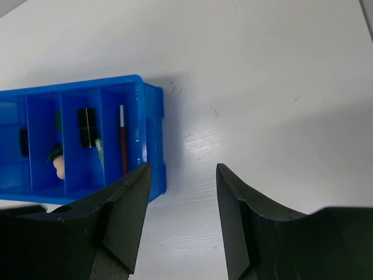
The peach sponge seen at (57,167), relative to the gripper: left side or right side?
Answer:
left
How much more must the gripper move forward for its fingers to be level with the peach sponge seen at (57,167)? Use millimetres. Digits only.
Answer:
153
